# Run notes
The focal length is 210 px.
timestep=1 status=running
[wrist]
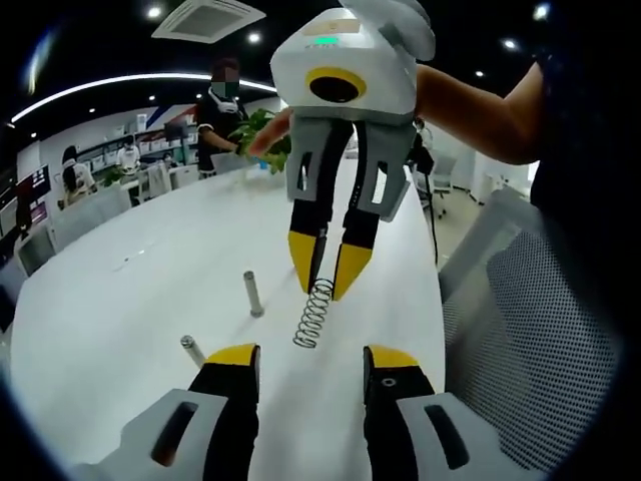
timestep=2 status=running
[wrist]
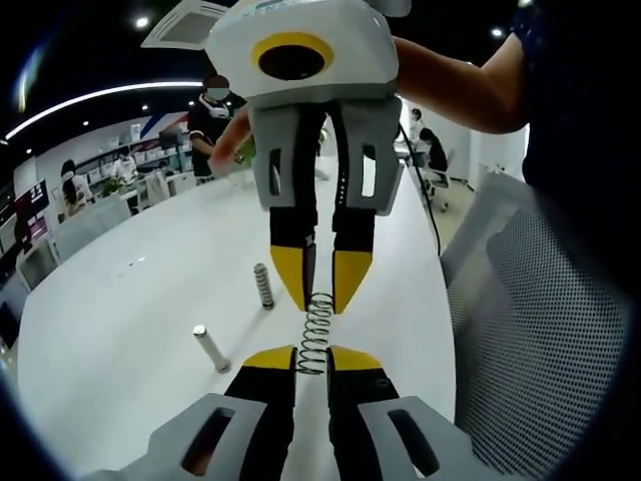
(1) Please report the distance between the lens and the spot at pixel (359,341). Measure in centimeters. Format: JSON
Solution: {"result_cm": 19.1}
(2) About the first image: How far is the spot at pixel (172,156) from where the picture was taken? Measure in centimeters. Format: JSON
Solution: {"result_cm": 294.0}
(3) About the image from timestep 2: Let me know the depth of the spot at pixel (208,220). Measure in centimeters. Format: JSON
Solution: {"result_cm": 52.7}
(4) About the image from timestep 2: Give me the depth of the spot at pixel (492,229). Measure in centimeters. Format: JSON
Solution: {"result_cm": 21.4}
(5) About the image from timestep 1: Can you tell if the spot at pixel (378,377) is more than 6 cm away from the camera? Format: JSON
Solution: {"result": true}
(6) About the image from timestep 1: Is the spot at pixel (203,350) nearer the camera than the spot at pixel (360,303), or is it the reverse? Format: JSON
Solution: {"result": "spot at pixel (203,350)"}
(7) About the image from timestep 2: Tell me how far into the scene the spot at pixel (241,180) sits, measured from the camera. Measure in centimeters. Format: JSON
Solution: {"result_cm": 80.1}
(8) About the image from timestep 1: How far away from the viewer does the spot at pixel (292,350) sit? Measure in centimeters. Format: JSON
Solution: {"result_cm": 19.2}
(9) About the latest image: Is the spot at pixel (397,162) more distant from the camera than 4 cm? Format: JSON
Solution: {"result": true}
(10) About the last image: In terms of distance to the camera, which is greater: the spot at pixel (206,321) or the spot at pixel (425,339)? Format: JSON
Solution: {"result": "spot at pixel (206,321)"}
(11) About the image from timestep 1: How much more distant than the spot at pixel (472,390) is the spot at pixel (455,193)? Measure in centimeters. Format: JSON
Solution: {"result_cm": 394.5}
